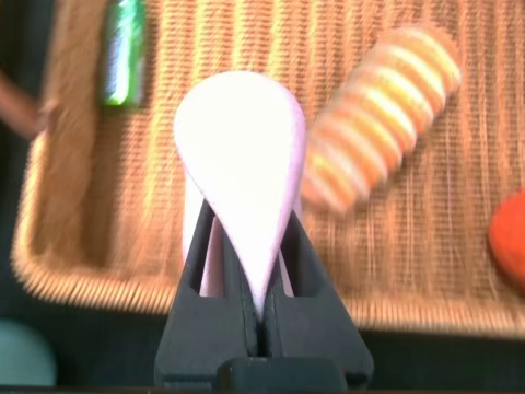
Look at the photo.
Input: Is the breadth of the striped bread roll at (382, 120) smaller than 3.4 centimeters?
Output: no
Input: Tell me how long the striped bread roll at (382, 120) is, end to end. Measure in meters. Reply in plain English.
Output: Measured end to end, the striped bread roll at (382, 120) is approximately 0.140 meters.
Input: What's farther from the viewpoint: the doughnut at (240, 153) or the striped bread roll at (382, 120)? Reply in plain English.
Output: From the camera's viewpoint, the farther of the doughnut at (240, 153) and the striped bread roll at (382, 120) is the striped bread roll.
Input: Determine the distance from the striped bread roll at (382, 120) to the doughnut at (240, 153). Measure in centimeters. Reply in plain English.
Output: The distance of the striped bread roll at (382, 120) from the doughnut at (240, 153) is about 16.9 centimeters.
